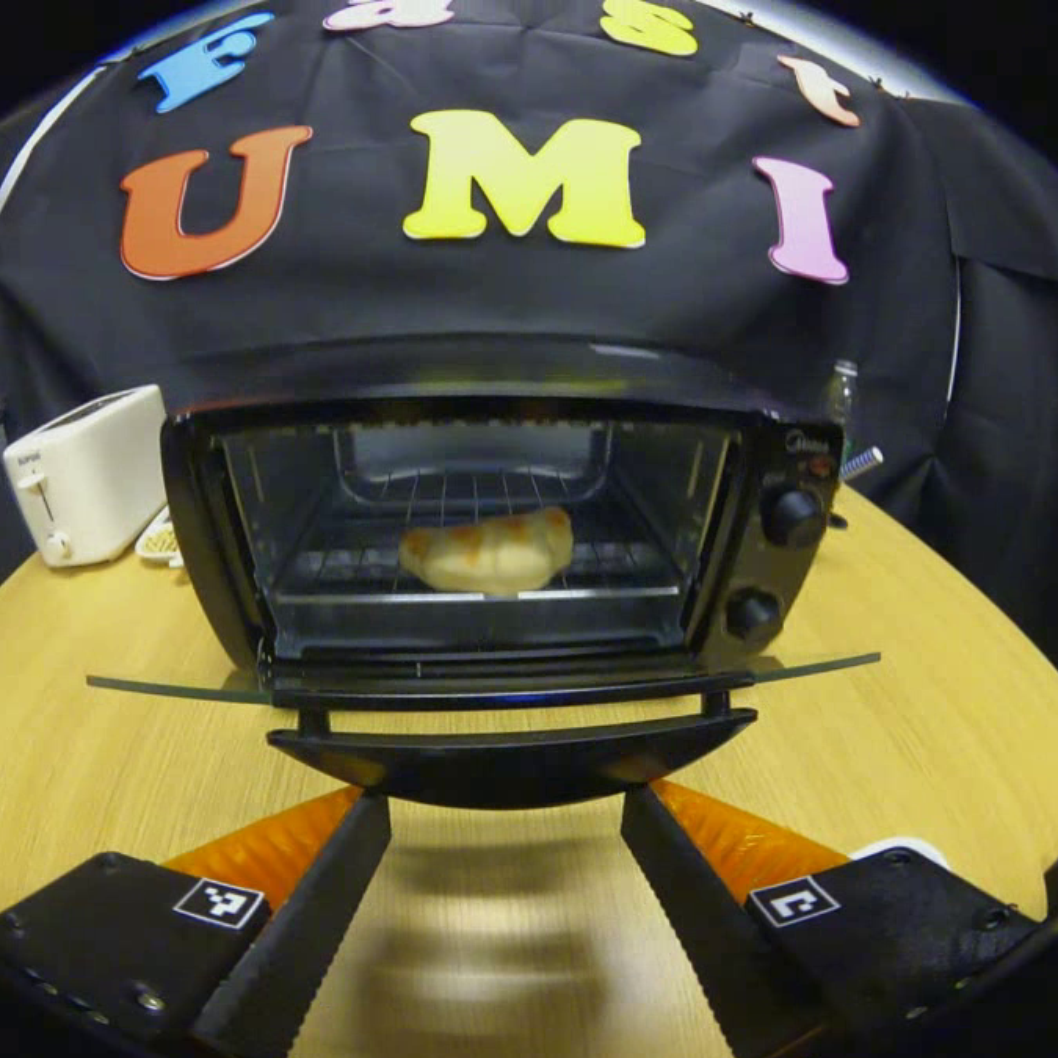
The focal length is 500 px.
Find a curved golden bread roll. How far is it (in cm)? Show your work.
Position in the image: (496, 558)
Edge pixels: (407, 571), (573, 544)
Apparent size = sqrt((573 - 407)**2 + (571 - 544)**2) = 168 px
Real size ~ 8.5 cm
Depth = focal length * real size / apparent size = 500 * 8.5 / 168 = 25.3 cm
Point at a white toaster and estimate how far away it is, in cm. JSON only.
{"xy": [99, 488], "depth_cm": 33.9}
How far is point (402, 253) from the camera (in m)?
0.49
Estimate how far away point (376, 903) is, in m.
0.16
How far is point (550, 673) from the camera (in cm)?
25.7
